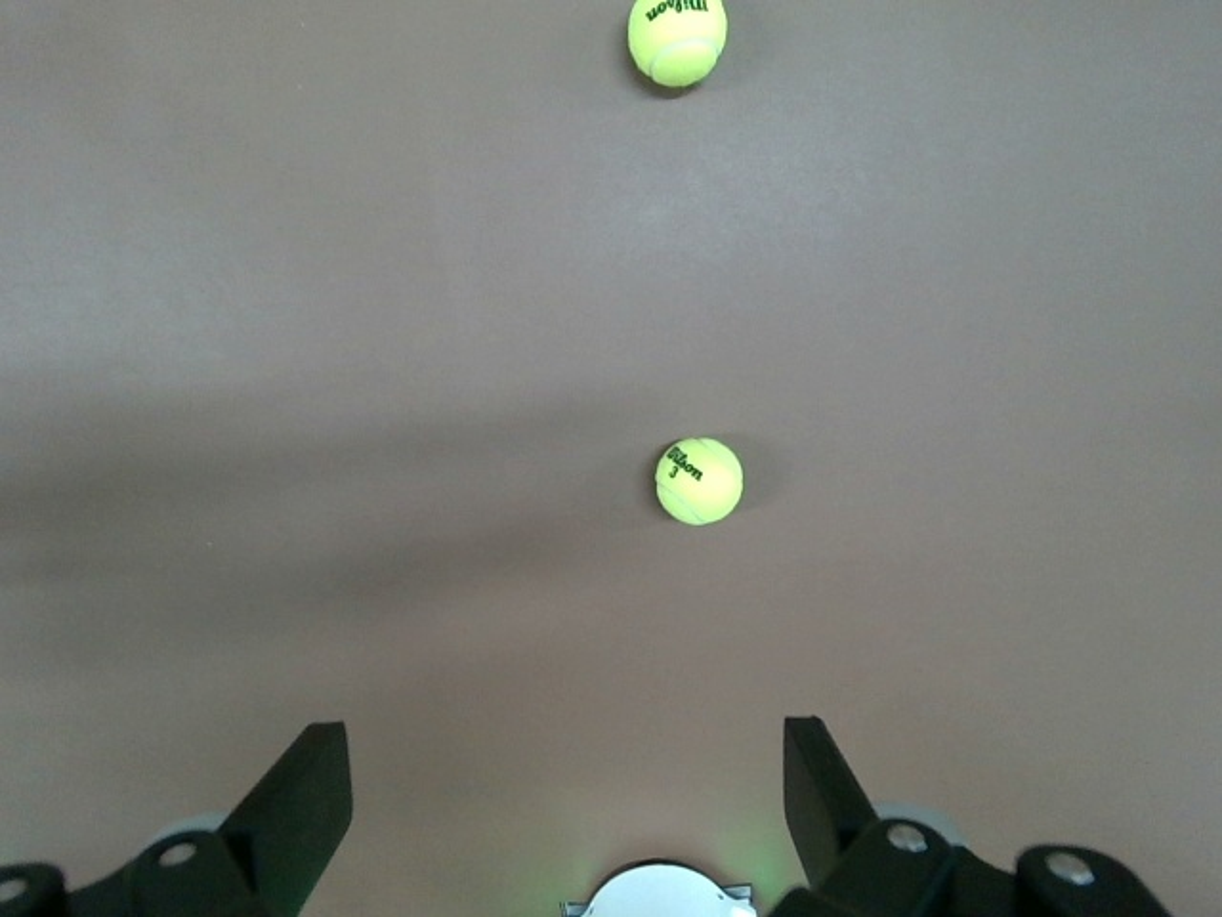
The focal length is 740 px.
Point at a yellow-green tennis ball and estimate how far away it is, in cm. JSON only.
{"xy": [676, 37], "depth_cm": 49.2}
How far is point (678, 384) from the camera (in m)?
0.601
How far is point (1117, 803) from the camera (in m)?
0.692
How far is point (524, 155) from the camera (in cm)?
56.0
